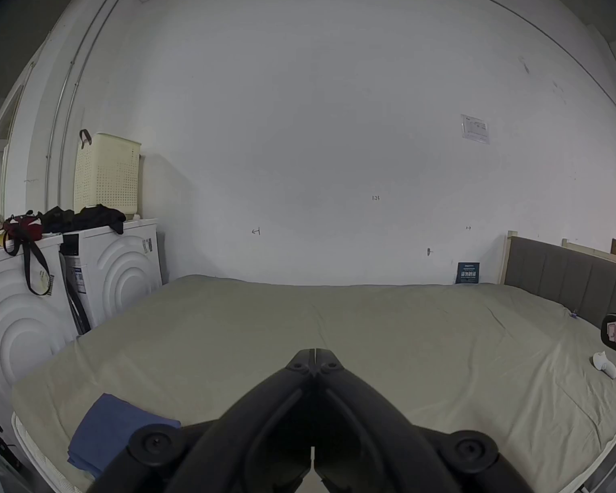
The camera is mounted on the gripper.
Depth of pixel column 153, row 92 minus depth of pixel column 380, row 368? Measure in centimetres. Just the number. 62.9
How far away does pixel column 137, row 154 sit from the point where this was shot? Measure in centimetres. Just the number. 110.1
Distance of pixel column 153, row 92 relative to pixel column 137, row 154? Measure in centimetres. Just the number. 50.0
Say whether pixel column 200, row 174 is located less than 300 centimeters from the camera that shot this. yes
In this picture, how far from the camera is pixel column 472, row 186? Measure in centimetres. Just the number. 111.3
